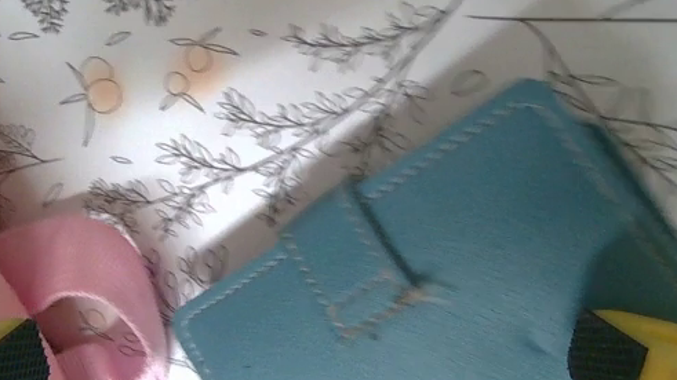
> Imagine someone sliding the strap located at <83, 350> over to the notebook located at <448, 315>. Right or left, in the image?
right
> In comparison to the notebook located at <448, 315>, how is the strap located at <83, 350> placed relative to the camera: closer or farther?
farther
